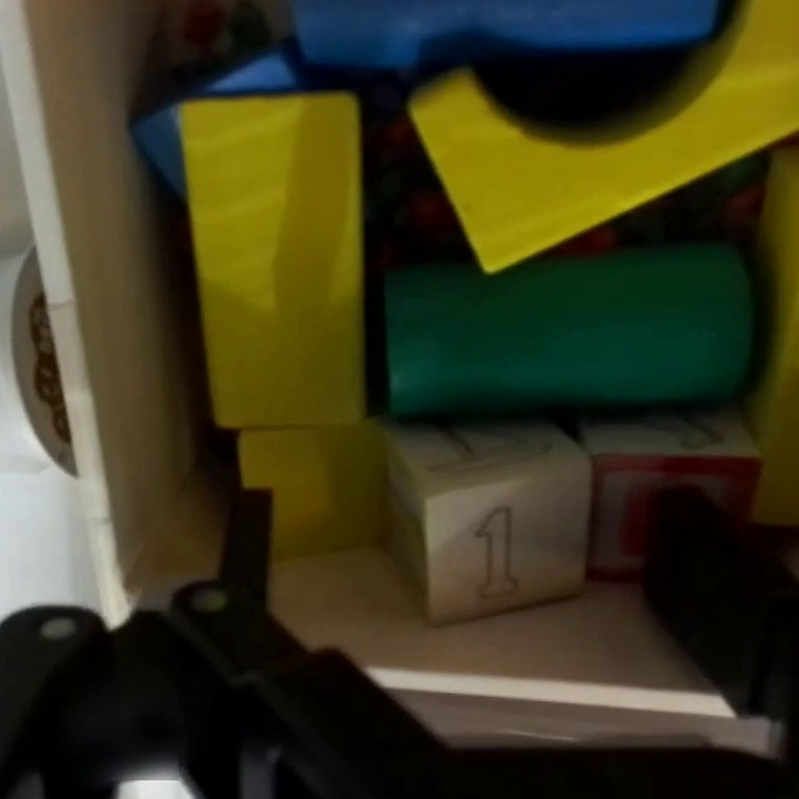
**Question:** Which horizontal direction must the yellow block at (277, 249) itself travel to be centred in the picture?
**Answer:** right

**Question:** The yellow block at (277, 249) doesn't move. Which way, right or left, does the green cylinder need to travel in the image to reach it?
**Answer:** left

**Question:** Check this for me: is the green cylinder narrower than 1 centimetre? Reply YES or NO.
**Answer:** NO.

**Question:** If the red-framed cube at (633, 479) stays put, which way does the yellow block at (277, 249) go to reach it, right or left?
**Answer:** right

